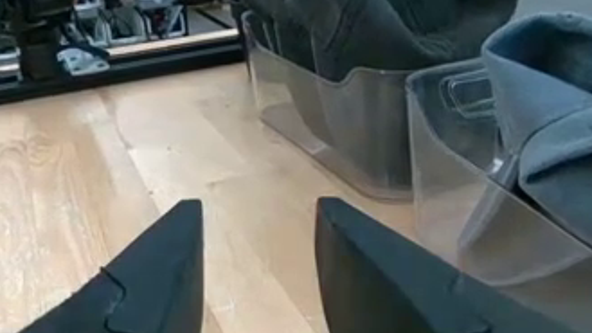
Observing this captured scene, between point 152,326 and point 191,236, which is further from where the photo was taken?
point 191,236

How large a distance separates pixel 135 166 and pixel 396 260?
0.467 metres

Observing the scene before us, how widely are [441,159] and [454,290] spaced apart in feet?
0.989

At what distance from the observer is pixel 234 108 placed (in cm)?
64.1

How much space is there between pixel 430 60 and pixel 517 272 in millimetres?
170

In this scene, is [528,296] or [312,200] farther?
[312,200]

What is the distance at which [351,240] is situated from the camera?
0.086m

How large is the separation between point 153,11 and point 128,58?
181.2cm

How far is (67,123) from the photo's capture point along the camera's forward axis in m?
0.612

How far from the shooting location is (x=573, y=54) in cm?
29.7

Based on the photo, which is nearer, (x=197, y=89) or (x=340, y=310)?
(x=340, y=310)

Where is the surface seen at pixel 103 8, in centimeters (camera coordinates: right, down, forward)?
(-82.9, -68.2, 235.2)

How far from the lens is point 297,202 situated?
0.460 meters

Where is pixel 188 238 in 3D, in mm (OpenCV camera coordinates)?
(-16, 10, 84)

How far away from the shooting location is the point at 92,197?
468mm

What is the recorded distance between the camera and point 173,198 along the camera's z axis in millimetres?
465

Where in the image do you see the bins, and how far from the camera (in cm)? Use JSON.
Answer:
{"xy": [337, 125], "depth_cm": 48.1}

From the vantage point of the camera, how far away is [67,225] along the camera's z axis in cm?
42.9
